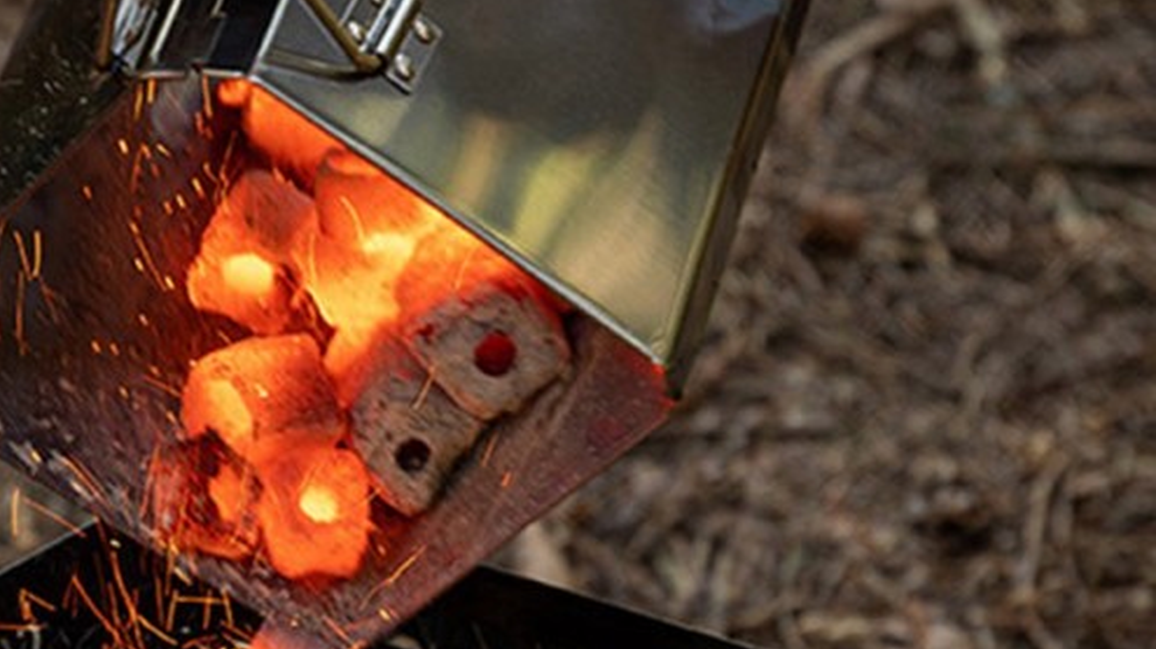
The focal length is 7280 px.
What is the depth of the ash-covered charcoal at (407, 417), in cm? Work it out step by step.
Opposite edges: (347, 384), (444, 484)
True size: about 5.0 cm
Size in the image = sqrt((444 - 347)^2 + (484 - 384)^2) = 139 px
Depth = focal length * true size / size in the image = 7280 * 5.0 / 139 = 261.9 cm
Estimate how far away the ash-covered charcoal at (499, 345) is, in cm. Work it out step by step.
Opposite edges: (437, 387), (549, 312)
True size: about 4.8 cm
Size in the image = sqrt((549 - 437)^2 + (387 - 312)^2) = 135 px
Depth = focal length * true size / size in the image = 7280 * 4.8 / 135 = 258.8 cm
